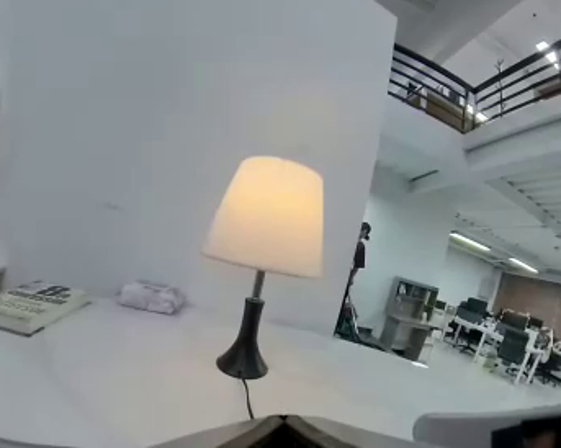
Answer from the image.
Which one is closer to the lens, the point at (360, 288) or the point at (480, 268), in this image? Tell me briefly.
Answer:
The point at (360, 288).
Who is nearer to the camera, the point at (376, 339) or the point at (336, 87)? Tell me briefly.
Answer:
The point at (336, 87) is closer to the camera.
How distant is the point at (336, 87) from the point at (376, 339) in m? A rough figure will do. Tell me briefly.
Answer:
It comes to 3.7 meters.
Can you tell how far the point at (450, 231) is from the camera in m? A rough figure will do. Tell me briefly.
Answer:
Estimated at 3.8 meters.
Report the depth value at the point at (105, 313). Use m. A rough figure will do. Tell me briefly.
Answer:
Somewhere near 0.5 meters.
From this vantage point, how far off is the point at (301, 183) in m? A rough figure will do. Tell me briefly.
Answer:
Its depth is about 0.4 meters.
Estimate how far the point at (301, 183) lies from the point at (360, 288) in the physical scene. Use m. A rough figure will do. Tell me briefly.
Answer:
Estimated: 3.5 meters.
